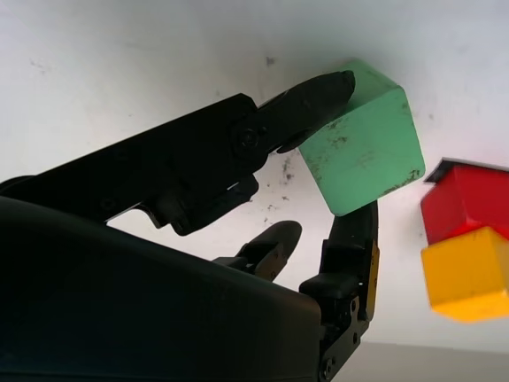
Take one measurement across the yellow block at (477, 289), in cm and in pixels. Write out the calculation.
True span ≈ 5.9 cm
Endpoints: (461, 235), (487, 319)
Apparent span = √((487 - 461)² + (319 - 235)²) = 88 px
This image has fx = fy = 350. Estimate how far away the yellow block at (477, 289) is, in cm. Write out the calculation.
Depth = focal length × true span / apparent span = 350 × 5.9 / 88 = 23.5 cm
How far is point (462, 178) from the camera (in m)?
0.240
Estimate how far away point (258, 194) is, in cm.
28.9
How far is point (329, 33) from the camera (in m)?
0.167
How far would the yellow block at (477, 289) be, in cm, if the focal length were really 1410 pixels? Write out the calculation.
Depth = focal length × true span / apparent span = 1410 × 5.9 / 88 = 94.5 cm
